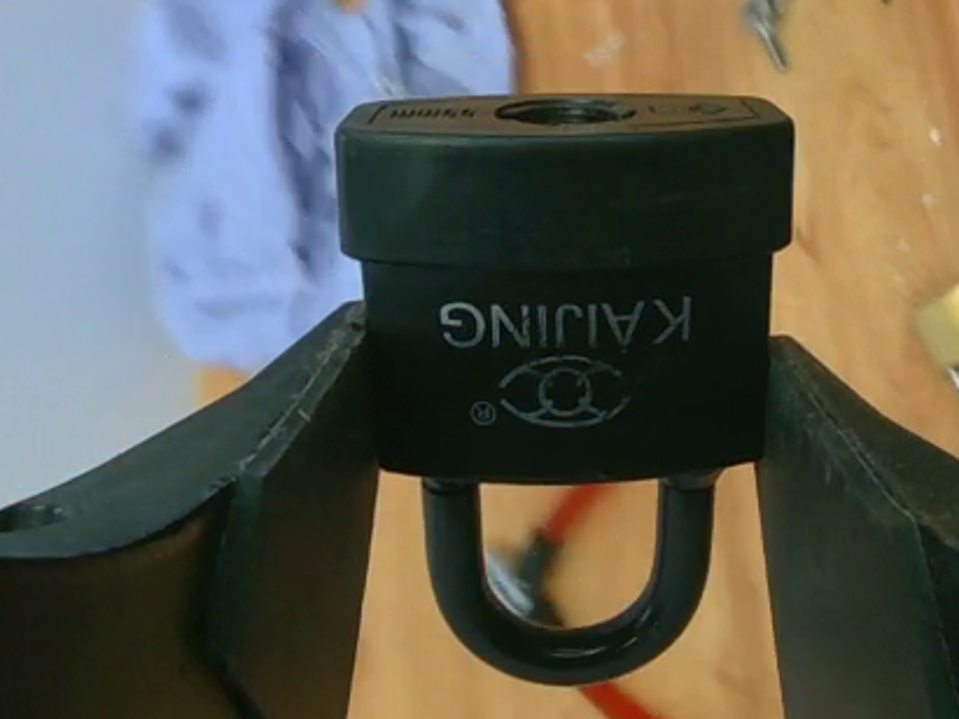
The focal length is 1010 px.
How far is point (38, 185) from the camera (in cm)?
69.8
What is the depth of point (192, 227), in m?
0.643
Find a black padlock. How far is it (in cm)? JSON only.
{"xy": [565, 220], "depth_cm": 11.8}
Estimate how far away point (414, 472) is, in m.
0.132
